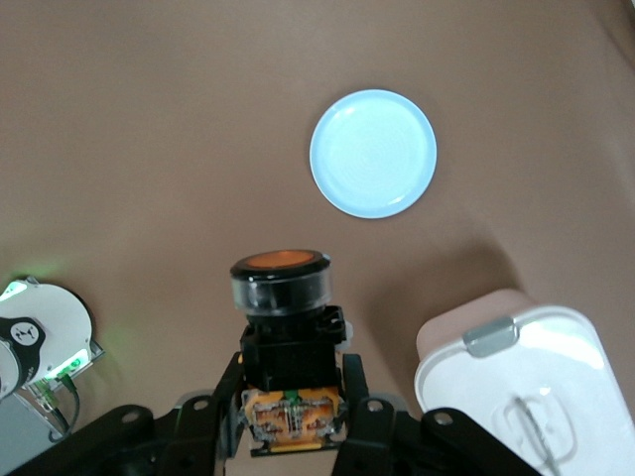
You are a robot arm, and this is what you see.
Prompt: Would the blue plate at (373, 155) turn out narrow enough for fingers spreading to 10 centimetres? Format: JSON
Response: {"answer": false}

Prompt: Is the blue plate at (373, 155) a place that the orange switch at (288, 342) reaches by moving closer to the camera or farther from the camera? Format: JSON
Response: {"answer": "farther"}

Prompt: Please state whether the orange switch at (288, 342) is down or up from the blue plate at (373, 155) in the image frame. Format: JSON
Response: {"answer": "down"}

